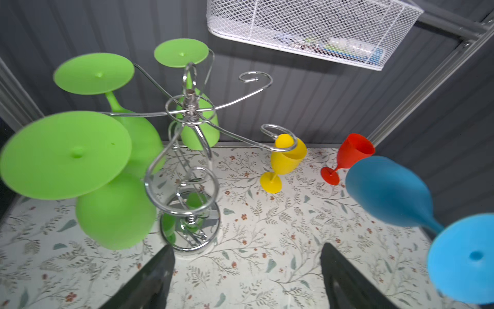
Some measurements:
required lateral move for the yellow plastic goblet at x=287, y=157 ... right
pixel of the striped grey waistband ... striped grey waistband not visible
